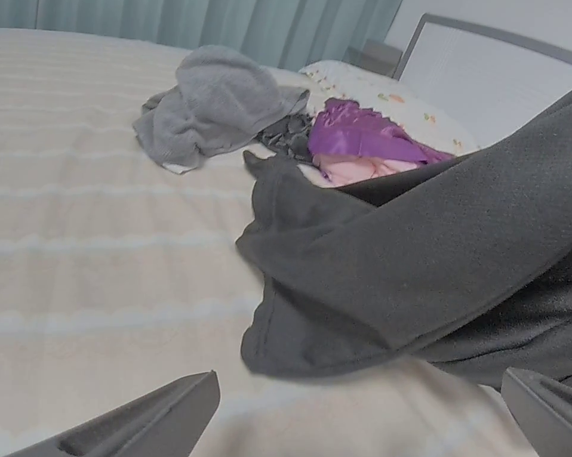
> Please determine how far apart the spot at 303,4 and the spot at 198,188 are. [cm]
142.6 centimetres.
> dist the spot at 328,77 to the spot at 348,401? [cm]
109.7 centimetres.
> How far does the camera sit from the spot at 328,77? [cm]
105.3 centimetres.
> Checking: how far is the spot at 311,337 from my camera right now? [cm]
20.0 centimetres.
